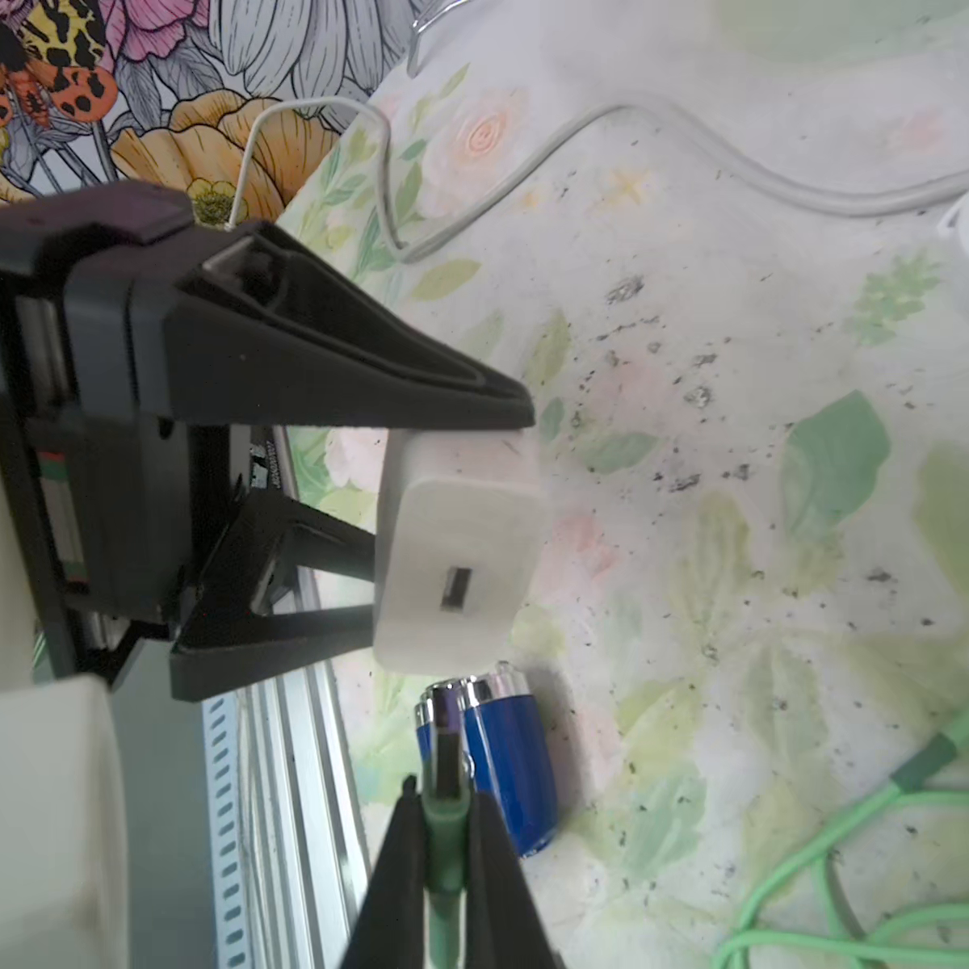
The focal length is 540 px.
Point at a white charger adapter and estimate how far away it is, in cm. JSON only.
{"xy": [464, 506], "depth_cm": 10.5}
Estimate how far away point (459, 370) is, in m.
0.12
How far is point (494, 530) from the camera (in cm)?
10.8
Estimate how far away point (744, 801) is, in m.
0.18
